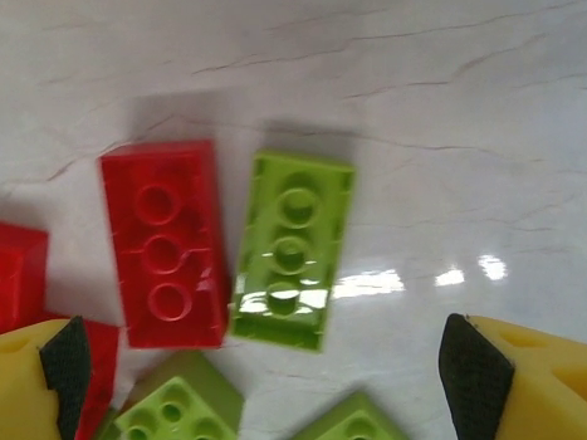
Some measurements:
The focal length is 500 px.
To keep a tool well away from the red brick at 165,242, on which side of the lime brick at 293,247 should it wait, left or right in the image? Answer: right
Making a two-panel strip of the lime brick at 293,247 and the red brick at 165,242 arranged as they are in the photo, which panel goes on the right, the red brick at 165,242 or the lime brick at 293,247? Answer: the lime brick
